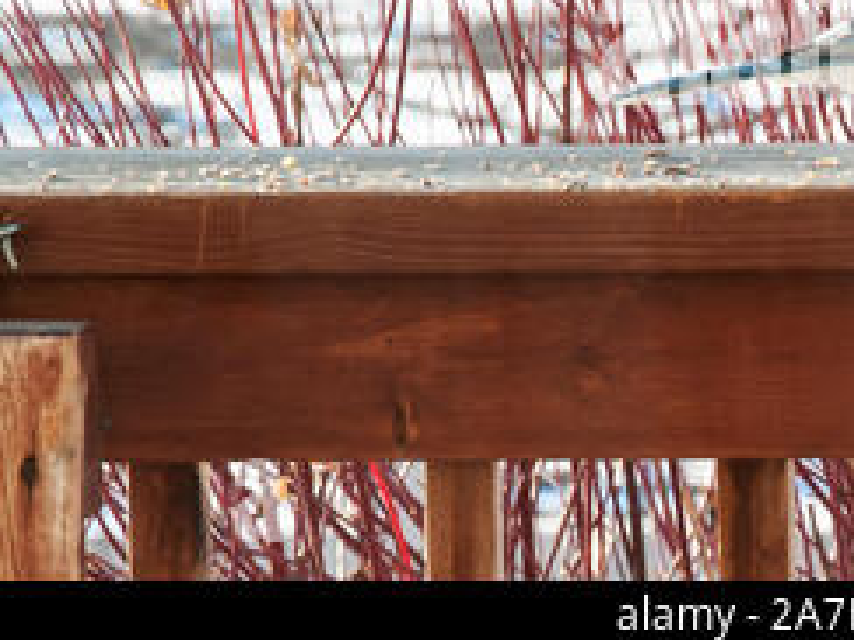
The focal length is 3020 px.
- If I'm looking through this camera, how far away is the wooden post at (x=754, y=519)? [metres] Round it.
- 1.29 metres.
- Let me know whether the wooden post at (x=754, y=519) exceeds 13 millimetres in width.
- Yes.
